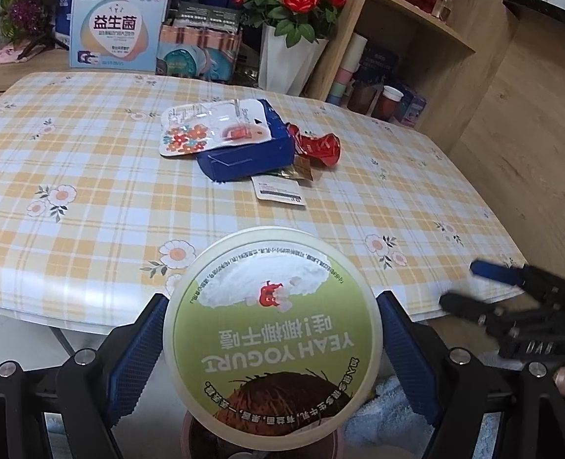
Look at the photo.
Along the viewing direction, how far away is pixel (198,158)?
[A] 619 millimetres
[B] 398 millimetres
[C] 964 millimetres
B
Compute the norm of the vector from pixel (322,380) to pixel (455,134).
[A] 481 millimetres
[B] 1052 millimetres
B
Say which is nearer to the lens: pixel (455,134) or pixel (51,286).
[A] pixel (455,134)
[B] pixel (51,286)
B
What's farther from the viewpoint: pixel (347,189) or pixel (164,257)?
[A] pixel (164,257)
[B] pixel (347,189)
B
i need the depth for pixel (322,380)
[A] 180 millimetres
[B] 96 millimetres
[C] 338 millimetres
B
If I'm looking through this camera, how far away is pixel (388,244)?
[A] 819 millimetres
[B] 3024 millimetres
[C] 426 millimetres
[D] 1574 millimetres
C
